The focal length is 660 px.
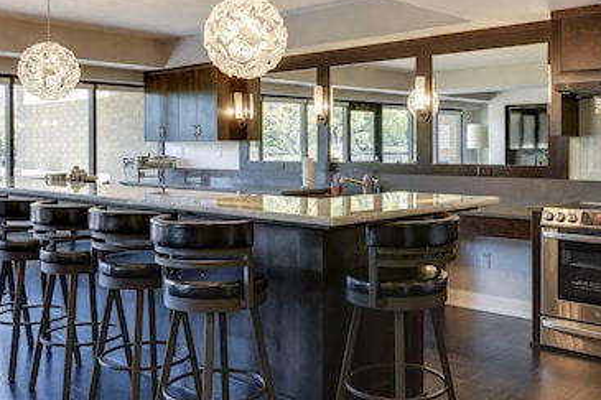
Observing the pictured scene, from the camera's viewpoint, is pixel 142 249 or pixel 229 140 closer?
pixel 142 249

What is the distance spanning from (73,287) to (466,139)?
3408mm

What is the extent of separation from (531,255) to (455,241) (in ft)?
7.64

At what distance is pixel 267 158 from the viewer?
6980 mm

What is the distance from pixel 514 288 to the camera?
17.3 ft

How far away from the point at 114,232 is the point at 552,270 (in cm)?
282

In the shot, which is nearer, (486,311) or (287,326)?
(287,326)

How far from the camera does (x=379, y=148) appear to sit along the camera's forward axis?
601 cm

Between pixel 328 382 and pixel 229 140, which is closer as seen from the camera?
pixel 328 382

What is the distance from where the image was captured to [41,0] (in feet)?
17.9

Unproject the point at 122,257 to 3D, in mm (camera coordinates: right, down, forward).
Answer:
(-904, 288, 3377)

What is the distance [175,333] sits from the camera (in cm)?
280

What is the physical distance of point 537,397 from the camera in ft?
11.7

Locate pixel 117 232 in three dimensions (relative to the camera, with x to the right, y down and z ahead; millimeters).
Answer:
(-860, 151, 3114)

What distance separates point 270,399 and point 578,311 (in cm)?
239

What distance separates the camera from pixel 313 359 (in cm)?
300

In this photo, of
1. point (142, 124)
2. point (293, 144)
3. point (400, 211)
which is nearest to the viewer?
point (400, 211)

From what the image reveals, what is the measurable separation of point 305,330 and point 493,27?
3.19m

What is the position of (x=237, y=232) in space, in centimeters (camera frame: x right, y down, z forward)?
(-25, 13, 267)

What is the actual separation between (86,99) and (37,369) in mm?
4674

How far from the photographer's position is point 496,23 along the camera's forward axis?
498cm

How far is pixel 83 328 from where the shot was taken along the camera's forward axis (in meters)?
4.35

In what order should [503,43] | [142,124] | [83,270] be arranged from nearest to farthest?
[83,270] < [503,43] < [142,124]
